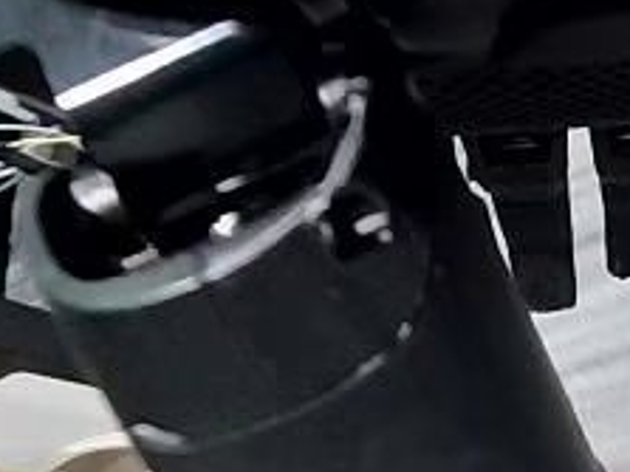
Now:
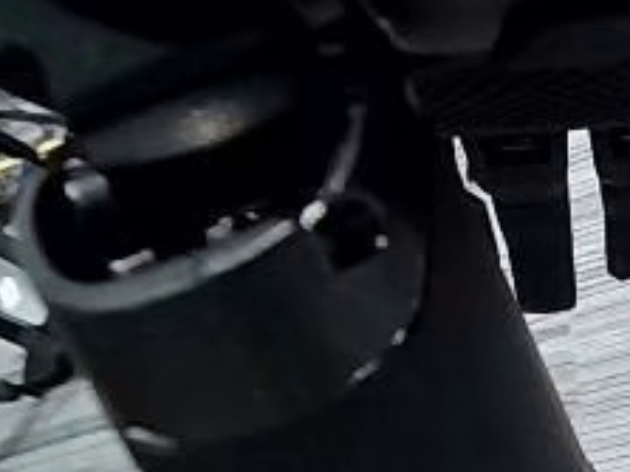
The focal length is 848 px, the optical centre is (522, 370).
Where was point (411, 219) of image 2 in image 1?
on the gripper
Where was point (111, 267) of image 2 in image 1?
on the gripper
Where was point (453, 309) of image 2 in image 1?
on the gripper
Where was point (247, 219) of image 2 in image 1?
on the gripper
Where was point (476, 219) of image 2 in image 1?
on the gripper
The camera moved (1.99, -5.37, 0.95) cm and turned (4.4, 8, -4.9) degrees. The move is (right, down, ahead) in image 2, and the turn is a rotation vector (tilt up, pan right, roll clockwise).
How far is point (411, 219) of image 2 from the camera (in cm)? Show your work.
Same point in image 1: it moves with the camera, so can't triangulate
Estimated depth: about 6.8 cm
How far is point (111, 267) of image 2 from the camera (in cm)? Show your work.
Same point in image 1: it moves with the camera, so can't triangulate
Estimated depth: about 6.3 cm
